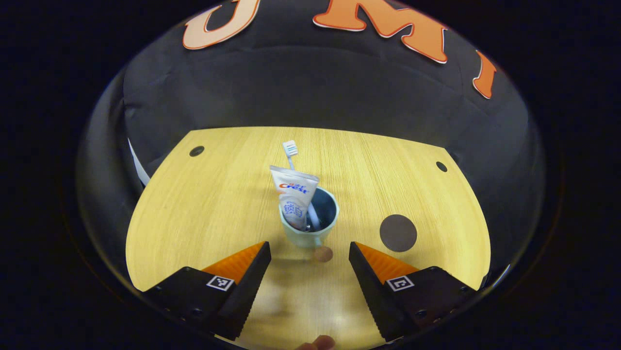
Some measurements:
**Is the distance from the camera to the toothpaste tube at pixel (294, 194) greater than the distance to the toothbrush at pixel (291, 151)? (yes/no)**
No.

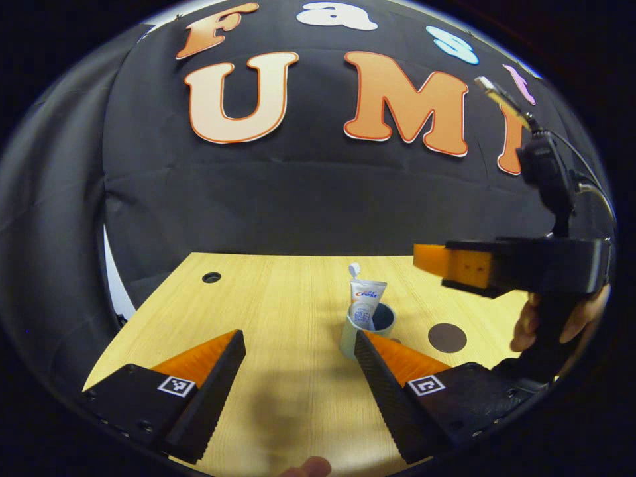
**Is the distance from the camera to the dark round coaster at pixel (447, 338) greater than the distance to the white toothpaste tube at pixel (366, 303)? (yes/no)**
Yes.

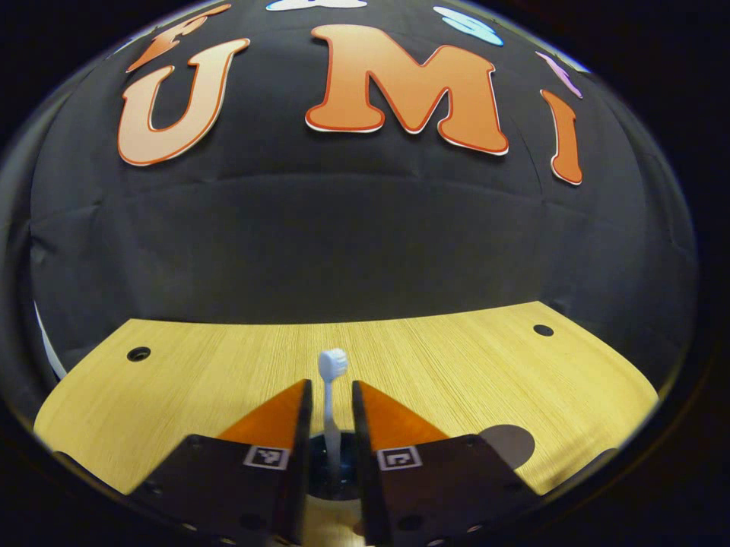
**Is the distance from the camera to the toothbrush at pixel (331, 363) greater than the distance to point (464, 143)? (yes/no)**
No.

